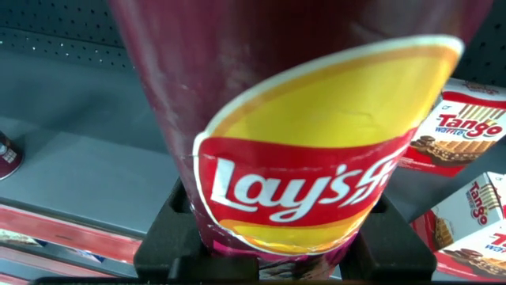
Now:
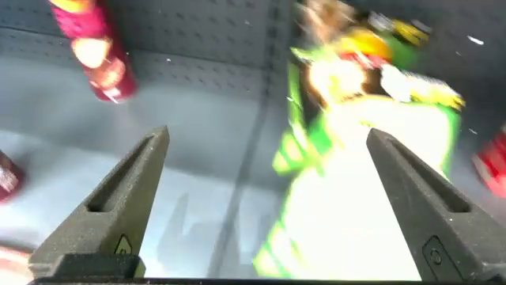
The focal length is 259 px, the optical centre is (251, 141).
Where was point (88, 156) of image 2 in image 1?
[73, 138]
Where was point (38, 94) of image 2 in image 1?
[30, 84]
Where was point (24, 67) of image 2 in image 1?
[17, 59]
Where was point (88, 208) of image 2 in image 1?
on the gripper
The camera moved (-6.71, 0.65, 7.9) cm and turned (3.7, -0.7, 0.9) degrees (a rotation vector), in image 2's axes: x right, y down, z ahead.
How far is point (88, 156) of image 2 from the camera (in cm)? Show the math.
Same point in image 1: (73, 138)
Lens distortion: small
Without the rotation = (73, 138) rotated by (-3.7, 0.7, -0.9) degrees = (77, 157)
Parallax in x = 77 - 88 = -11 px
Pixels from centre = 77 - 251 = -174 px
Depth = (focal length × move right - pixels from centre × move ahead) / parallax = (259 × (-6.71) - (-174) × 7.9) / (-11) = (-1737.89 - (-1374.6)) / (-11) = -363.29 / (-11) = 33.0 cm
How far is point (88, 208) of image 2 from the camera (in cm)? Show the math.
Same point in image 1: it moves with the camera, so can't triangulate
Estimated depth ≈ 7.3 cm
